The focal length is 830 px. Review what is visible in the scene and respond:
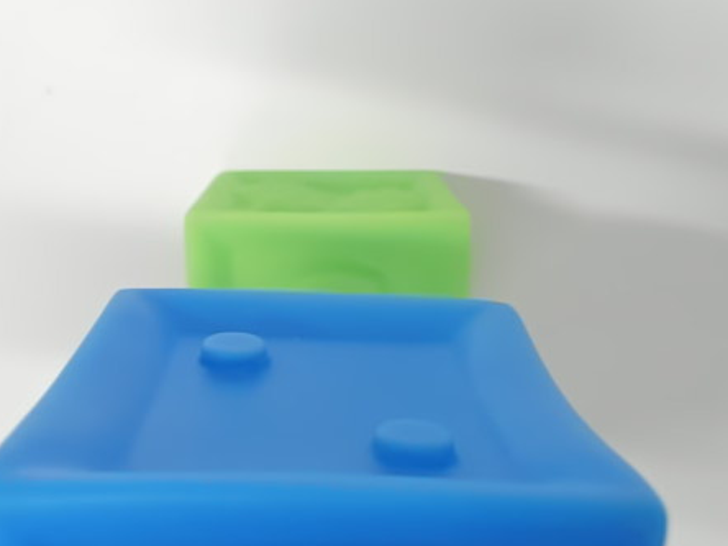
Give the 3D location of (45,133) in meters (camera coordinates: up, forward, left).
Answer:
(0.034, 0.199, 0.077)

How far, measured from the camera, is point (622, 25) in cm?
19.8

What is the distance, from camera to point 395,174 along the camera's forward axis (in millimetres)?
199

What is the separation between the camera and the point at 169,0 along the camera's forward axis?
7.58 inches

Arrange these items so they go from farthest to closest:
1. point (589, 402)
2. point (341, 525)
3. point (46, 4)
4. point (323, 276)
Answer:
point (589, 402), point (46, 4), point (323, 276), point (341, 525)

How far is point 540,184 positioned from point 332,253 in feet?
0.24

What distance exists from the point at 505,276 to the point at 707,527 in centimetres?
9.3

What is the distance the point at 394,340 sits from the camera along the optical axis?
0.334 ft

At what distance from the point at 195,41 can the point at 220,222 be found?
63mm

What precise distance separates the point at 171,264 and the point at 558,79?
104 millimetres

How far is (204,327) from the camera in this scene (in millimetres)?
100

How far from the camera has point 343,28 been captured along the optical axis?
19.6 centimetres

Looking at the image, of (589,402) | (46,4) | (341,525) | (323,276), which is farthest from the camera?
(589,402)

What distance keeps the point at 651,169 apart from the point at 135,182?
0.13m

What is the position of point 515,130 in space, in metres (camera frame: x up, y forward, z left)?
(0.034, 0.203, -0.036)

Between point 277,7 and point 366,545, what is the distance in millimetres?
153

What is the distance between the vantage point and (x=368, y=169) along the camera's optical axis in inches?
8.03

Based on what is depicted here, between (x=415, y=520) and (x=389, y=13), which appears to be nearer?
(x=415, y=520)

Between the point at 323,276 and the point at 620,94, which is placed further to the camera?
the point at 620,94

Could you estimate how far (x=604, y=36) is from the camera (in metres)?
0.20

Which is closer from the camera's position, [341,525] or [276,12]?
[341,525]

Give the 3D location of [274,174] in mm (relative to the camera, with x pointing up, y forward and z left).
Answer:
(23, 198, 21)

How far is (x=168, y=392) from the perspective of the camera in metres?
0.08
